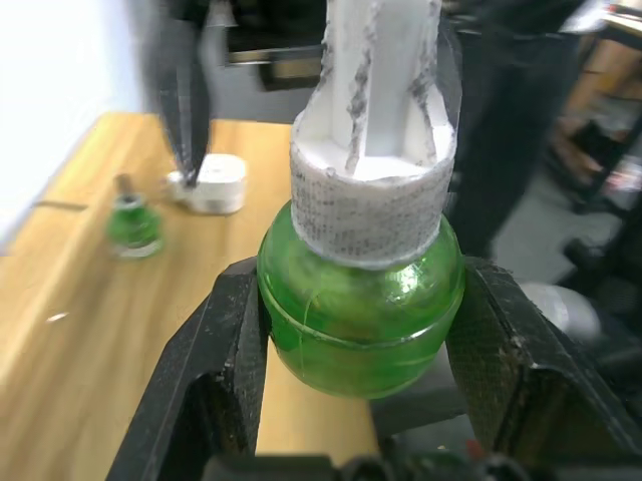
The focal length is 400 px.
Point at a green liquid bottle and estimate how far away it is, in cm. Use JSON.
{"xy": [357, 333], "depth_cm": 6.6}
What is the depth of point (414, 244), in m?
0.062
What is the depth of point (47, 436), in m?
0.218
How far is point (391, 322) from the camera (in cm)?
6.6
